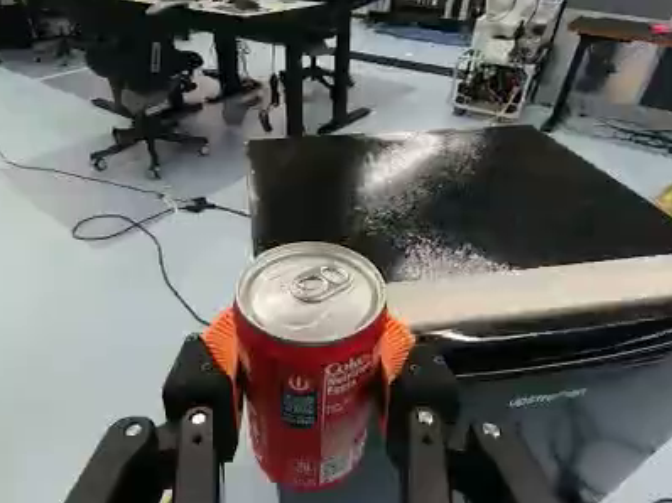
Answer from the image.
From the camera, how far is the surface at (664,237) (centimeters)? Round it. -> 45 cm
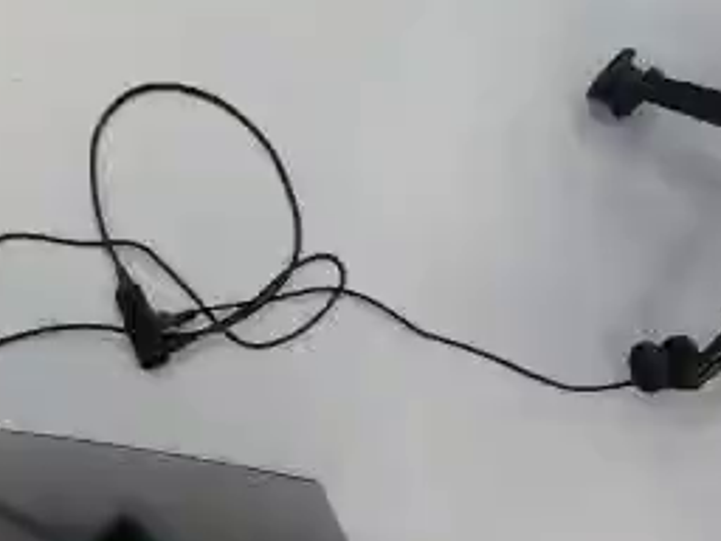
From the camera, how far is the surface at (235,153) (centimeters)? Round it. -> 98 cm
